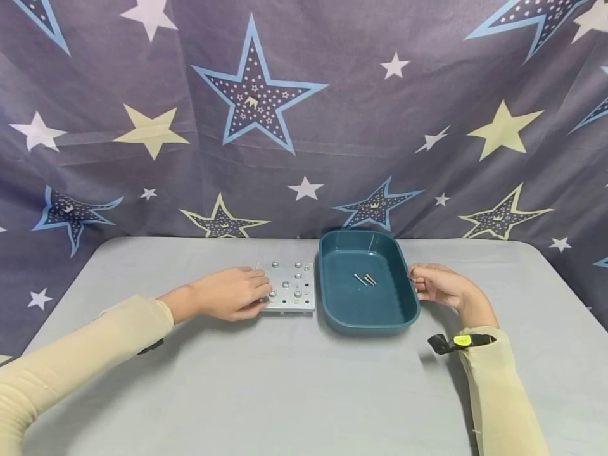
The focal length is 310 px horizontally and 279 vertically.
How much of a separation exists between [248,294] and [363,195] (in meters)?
0.301

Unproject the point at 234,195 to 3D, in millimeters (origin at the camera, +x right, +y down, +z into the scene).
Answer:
(-134, -69, 596)

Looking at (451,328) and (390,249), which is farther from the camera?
(390,249)

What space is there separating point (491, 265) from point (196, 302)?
1.996 feet

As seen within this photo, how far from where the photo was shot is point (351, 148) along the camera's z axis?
0.494 meters

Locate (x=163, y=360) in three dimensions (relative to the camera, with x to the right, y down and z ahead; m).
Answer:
(-0.223, 0.233, 0.492)

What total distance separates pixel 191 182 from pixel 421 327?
1.756 ft

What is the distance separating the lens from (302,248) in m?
0.698

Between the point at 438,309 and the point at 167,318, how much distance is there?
0.471 meters

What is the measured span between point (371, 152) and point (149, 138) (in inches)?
14.60

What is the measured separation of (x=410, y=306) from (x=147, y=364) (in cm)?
46.2

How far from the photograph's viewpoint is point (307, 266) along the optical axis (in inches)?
23.99

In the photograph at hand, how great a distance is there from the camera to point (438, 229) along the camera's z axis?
2.301ft

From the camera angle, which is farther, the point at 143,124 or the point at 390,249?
the point at 390,249

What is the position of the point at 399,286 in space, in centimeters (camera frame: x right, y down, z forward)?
(19.1, 13.0, 61.3)

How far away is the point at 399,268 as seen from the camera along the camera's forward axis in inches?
25.54

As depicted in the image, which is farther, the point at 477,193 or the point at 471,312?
the point at 477,193

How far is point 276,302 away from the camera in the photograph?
1.771 ft

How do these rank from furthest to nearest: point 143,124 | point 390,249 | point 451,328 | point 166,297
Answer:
1. point 390,249
2. point 451,328
3. point 143,124
4. point 166,297

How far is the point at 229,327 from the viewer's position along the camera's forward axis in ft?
1.792

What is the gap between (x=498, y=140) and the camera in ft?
1.796

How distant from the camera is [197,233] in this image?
2.303ft

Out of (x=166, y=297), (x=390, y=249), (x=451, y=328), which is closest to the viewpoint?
(x=166, y=297)
